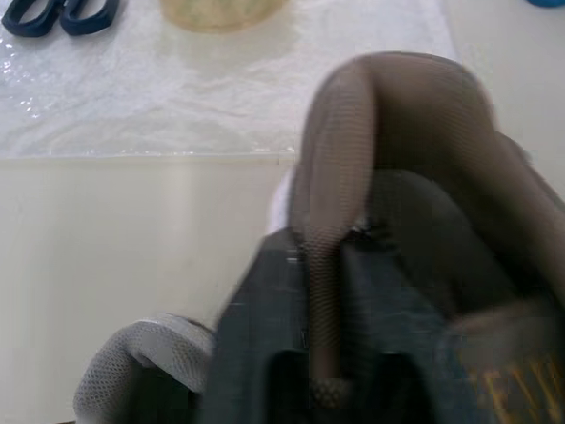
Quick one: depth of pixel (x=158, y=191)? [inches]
7.3 in
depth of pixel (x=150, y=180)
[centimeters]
18.9 cm
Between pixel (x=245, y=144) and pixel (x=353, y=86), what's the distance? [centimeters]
11.7 cm
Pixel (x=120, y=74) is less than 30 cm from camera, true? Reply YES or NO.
YES
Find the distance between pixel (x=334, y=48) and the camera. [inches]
8.9 in
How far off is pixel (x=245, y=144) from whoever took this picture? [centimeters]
19.4 cm
